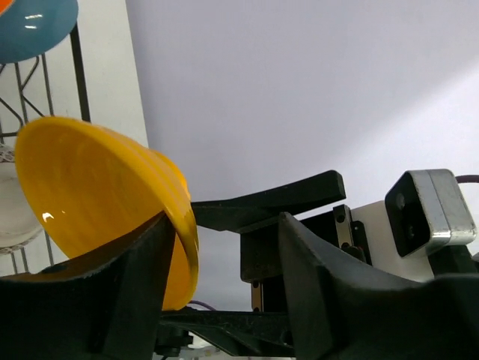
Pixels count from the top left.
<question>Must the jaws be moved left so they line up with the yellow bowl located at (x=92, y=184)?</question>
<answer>Yes.</answer>
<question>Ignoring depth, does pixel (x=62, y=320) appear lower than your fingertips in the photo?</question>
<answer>Yes.</answer>
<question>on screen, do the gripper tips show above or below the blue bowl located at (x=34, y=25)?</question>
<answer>Below.</answer>
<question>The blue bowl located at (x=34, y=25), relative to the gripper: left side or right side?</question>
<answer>Left.</answer>
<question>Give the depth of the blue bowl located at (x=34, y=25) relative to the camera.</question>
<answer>24.0 cm.</answer>
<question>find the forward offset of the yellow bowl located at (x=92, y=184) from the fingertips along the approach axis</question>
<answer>3.6 cm.</answer>
